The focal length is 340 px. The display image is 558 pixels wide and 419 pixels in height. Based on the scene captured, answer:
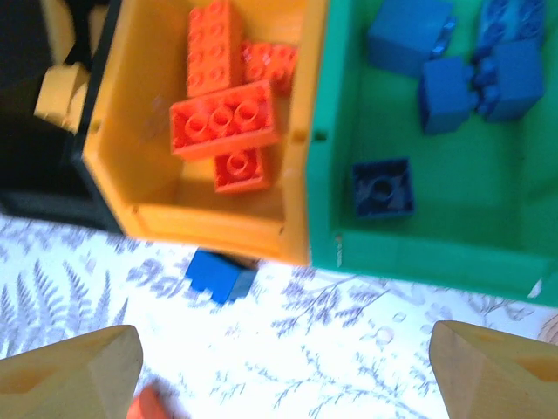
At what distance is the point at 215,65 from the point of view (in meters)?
0.219

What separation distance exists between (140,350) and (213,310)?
0.138m

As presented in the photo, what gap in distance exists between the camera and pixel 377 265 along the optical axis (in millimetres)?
170

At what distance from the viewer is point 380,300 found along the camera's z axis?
0.202 metres

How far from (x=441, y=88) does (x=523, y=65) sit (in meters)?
0.040

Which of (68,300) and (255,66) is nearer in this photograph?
(255,66)

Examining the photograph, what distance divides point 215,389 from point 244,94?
0.186 m

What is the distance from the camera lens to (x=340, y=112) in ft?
0.500

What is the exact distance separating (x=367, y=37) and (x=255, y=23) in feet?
0.288

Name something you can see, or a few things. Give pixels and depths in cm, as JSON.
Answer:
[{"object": "orange-yellow bin", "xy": [209, 223], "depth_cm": 19.3}, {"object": "green bin", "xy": [436, 263], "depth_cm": 16.0}]

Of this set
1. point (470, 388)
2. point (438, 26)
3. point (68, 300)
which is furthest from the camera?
point (68, 300)

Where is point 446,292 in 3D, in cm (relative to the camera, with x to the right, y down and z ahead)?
(9.4, 4.8, 19.3)

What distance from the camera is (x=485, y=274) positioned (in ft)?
0.510

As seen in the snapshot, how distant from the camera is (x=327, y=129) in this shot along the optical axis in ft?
0.477

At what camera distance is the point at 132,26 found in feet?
0.626

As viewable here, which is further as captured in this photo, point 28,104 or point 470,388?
point 28,104

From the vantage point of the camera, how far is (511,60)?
173 mm

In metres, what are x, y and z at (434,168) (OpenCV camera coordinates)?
(0.092, -0.025, 0.204)
